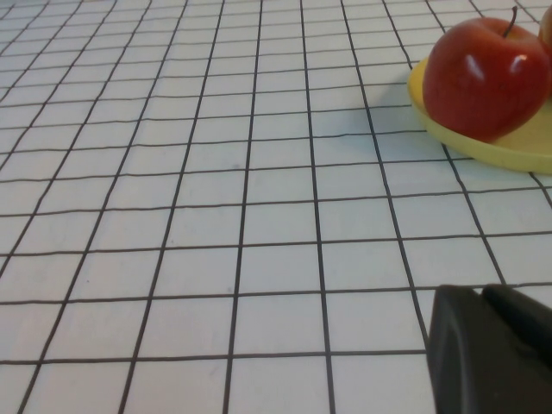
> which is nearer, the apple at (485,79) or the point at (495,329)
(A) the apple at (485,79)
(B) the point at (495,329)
B
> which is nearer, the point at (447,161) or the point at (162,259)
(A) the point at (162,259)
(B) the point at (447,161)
A
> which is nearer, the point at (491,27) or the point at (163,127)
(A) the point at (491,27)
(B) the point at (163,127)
A
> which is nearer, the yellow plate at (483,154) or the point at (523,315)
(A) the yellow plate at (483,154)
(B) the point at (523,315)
B
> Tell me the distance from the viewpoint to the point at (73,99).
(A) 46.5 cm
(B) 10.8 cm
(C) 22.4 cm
A
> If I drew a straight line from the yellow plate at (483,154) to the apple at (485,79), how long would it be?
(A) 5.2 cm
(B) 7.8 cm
A
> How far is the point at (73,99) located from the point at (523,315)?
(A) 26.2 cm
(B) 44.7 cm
B
